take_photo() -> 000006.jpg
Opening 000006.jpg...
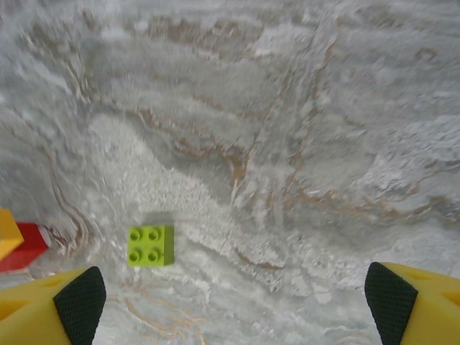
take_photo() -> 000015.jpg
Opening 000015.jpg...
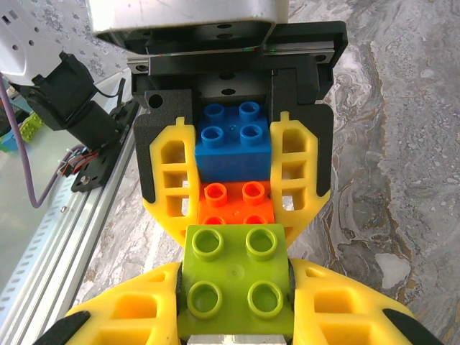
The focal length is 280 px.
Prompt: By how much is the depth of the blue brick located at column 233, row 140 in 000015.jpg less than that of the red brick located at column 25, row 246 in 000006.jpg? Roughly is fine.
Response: 12 cm

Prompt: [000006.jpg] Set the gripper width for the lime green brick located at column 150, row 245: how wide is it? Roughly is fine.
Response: 4 cm

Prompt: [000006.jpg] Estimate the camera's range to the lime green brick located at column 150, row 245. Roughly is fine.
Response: 22 cm

